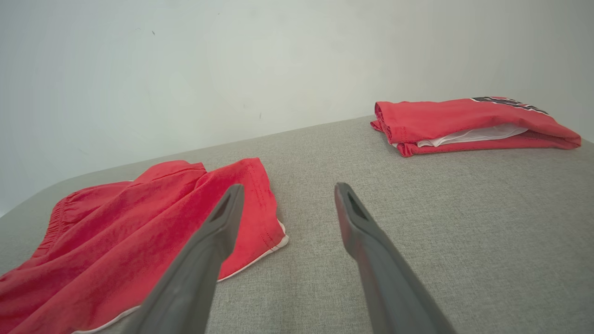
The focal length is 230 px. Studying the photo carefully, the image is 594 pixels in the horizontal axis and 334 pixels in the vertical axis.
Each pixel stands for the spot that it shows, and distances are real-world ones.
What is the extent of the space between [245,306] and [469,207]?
0.211 m

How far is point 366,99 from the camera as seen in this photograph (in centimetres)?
58.6

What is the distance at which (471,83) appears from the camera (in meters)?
0.552

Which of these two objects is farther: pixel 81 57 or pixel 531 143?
pixel 81 57

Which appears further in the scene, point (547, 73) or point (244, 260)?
point (547, 73)

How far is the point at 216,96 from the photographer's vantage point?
594 millimetres

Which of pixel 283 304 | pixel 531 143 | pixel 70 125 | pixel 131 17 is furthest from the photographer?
pixel 70 125

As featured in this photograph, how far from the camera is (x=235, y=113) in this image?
0.618m

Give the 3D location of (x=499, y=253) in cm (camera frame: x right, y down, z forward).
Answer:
(15.1, 5.1, 16.5)

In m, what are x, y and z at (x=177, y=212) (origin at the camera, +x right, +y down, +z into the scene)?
(-0.110, 0.026, 0.207)

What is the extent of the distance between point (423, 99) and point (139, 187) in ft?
2.093

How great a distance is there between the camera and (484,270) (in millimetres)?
157

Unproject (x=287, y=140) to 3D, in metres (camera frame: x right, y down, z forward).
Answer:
(-0.018, -0.079, 0.406)

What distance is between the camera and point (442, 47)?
0.516 meters

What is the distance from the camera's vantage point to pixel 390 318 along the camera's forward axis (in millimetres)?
56

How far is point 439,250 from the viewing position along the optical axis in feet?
0.578

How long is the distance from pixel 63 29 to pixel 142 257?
0.709 m

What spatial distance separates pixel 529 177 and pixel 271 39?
53.9 centimetres

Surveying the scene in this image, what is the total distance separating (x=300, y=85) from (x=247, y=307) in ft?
1.753

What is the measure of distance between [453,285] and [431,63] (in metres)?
0.567

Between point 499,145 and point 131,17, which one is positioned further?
point 131,17

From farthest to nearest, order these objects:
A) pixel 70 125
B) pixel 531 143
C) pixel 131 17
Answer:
pixel 70 125
pixel 131 17
pixel 531 143

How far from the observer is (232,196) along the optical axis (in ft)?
0.331
